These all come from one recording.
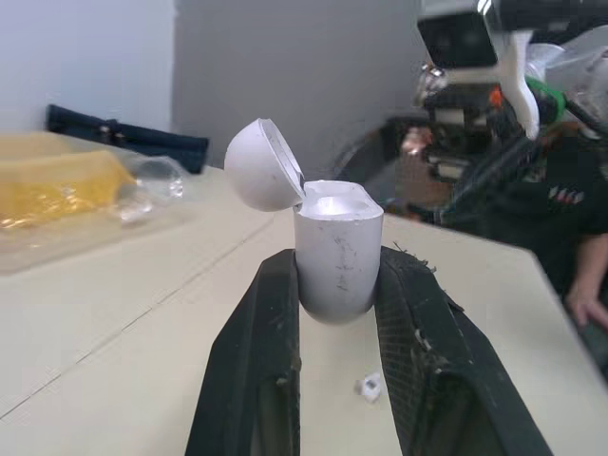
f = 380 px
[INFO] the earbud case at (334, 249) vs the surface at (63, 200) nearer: The earbud case at (334, 249)
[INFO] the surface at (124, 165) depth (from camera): 498 mm
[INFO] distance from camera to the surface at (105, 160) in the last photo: 468 mm
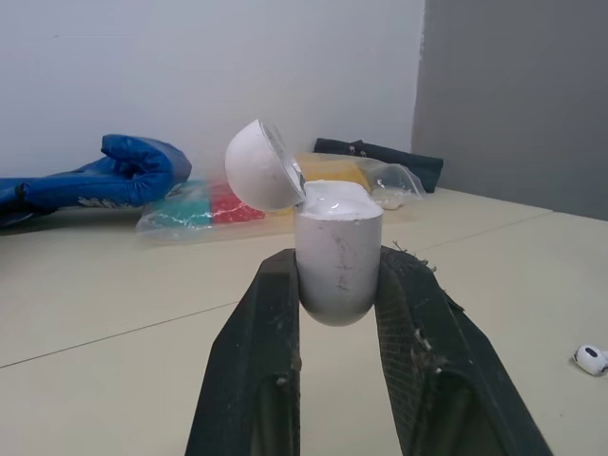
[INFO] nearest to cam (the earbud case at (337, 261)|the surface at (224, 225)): The earbud case at (337, 261)
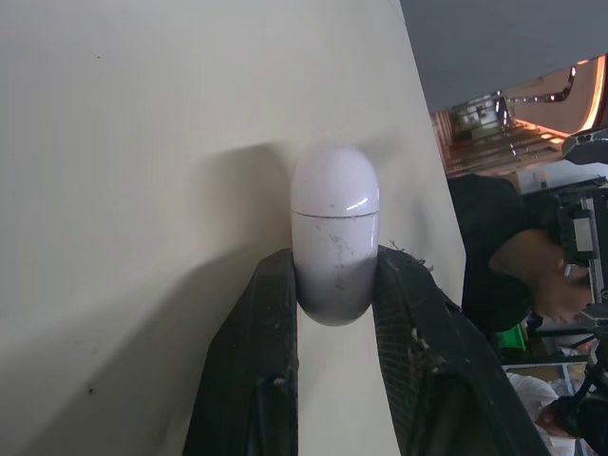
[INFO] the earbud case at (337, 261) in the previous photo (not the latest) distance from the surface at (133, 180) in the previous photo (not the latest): 482 mm
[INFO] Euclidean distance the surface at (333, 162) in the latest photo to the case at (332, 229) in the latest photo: 15 mm
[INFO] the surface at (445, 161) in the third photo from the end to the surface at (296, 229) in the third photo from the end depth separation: 147 mm
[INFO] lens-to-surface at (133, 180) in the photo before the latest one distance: 491 mm
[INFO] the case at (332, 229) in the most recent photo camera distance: 79 mm
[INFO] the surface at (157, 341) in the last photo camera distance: 70 mm
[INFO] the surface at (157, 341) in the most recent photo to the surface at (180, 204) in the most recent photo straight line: 29 mm
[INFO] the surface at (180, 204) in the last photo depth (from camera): 81 mm
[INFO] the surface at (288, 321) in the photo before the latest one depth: 65 mm
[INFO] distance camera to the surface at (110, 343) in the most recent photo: 63 mm
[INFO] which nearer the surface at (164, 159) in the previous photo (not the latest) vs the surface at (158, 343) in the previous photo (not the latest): The surface at (158, 343) in the previous photo (not the latest)
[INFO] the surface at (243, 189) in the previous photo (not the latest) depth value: 81 mm
